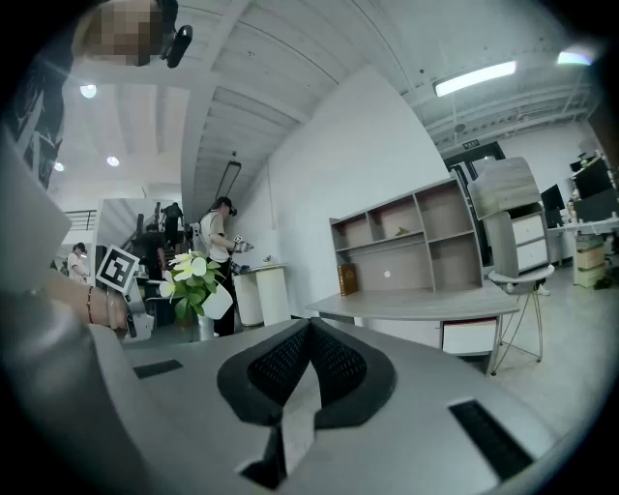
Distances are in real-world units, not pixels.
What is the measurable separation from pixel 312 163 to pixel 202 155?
5.981 feet

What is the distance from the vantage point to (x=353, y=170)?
110.6 centimetres

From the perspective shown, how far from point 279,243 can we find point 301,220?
51.6 cm

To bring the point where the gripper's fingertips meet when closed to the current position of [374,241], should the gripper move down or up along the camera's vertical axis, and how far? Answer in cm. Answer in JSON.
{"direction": "up", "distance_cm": 8.2}

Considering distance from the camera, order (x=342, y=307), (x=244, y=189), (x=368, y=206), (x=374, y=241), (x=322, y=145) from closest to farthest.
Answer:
(x=342, y=307) → (x=374, y=241) → (x=368, y=206) → (x=322, y=145) → (x=244, y=189)

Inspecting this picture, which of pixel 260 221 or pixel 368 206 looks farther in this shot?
pixel 260 221

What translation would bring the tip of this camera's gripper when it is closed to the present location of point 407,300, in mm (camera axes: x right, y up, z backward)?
(496, -223, -531)

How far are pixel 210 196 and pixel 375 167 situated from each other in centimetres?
338.2

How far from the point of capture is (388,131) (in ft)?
2.823

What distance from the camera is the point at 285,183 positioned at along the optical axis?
1.790 m

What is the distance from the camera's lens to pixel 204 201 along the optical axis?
293.9 cm

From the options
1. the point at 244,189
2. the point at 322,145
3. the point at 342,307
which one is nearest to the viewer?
the point at 342,307

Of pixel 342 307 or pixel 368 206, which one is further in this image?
pixel 368 206

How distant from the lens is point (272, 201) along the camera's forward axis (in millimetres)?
2044

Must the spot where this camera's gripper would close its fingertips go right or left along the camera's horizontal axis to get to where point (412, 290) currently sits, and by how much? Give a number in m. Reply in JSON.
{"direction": "right", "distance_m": 0.623}

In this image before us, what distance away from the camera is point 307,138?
149.9cm

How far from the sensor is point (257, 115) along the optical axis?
56.30 inches

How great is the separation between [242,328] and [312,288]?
1104 millimetres

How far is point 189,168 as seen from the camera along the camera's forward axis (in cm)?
170.5

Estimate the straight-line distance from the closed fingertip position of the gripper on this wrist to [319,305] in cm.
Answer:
83.6

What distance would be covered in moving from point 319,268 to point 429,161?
1.227m

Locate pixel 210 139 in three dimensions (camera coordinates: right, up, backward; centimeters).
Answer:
(-142.8, 150.8, -155.4)

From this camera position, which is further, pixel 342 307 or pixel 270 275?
pixel 270 275

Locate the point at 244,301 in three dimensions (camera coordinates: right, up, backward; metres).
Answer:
(-0.853, -0.707, -1.704)

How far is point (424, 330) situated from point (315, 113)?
7.523ft

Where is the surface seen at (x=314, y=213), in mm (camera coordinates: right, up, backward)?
(37, 325, -1430)

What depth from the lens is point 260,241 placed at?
2317 millimetres
